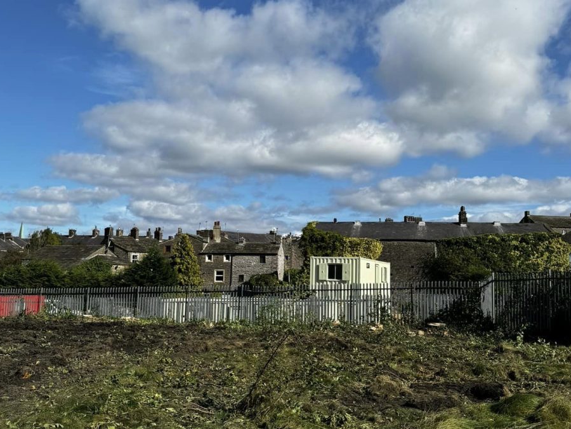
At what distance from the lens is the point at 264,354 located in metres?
13.4

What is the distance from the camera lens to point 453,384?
10.6m

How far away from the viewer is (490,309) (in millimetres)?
19039

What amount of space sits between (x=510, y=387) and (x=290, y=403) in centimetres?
449

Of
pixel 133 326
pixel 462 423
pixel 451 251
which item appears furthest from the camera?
pixel 451 251

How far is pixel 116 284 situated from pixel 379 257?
74.4 ft

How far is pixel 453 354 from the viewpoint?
14313 mm

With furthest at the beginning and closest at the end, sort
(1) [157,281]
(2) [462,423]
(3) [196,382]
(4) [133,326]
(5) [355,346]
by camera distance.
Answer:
(1) [157,281] → (4) [133,326] → (5) [355,346] → (3) [196,382] → (2) [462,423]

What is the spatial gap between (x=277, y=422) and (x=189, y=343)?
8469 millimetres

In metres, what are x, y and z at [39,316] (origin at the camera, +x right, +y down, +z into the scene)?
(-11.38, 4.69, 25.94)

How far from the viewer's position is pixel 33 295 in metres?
27.6

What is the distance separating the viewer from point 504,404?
27.0 feet

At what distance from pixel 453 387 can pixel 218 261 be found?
45049 millimetres

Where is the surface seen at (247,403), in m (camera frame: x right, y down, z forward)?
(-0.55, 2.76, 8.22)

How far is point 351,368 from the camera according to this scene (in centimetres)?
1188

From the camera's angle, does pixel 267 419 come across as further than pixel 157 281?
No

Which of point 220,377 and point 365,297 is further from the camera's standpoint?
point 365,297

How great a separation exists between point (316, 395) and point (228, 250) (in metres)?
45.2

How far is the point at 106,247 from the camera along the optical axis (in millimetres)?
58613

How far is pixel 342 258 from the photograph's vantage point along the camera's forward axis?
1090 inches

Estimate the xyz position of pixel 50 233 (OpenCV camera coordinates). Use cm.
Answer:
(-3300, 268, 7888)

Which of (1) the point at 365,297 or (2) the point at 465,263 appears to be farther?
(2) the point at 465,263

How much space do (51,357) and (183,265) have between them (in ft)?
116
